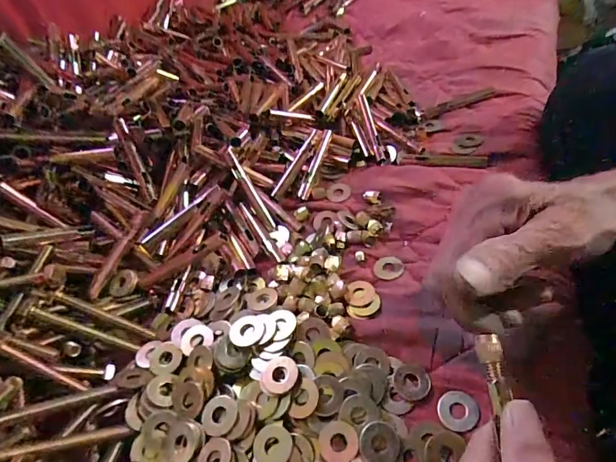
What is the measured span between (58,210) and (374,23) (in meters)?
0.487

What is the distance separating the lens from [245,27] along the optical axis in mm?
652

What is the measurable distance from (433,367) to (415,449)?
0.175 feet

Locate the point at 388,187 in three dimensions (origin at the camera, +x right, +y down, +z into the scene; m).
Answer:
(0.078, -0.042, 0.375)

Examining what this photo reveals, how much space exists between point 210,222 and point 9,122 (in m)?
0.191

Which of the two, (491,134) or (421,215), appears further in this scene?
(491,134)

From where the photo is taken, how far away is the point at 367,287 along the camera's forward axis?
0.320m

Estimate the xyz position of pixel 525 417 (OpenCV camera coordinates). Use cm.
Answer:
(9.6, 8.2, 16.7)

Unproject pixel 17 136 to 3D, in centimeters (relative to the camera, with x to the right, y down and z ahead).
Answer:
(-25.6, -8.4, 37.3)

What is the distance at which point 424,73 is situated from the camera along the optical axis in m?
0.482

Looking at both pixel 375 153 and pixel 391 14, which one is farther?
pixel 391 14

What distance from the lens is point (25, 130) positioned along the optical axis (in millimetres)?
374

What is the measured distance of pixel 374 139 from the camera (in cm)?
39.9

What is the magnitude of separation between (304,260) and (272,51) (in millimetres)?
382

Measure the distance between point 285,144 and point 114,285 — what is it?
0.698 feet

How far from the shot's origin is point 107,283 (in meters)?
0.357

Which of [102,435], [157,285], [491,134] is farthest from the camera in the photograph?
[491,134]

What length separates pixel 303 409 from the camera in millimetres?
257

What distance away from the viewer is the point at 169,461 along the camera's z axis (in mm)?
261

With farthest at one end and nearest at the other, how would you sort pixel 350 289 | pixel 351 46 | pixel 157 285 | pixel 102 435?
pixel 351 46
pixel 157 285
pixel 350 289
pixel 102 435

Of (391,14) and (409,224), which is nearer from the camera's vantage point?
(409,224)

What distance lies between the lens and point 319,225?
1.214ft

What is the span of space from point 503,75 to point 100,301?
477mm
